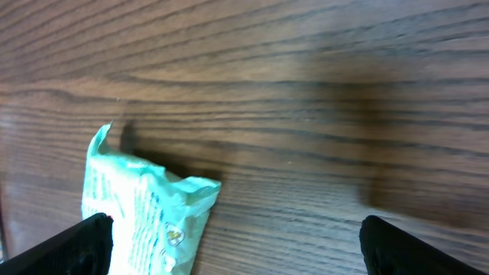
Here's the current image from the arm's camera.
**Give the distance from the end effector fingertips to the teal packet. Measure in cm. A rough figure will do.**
5

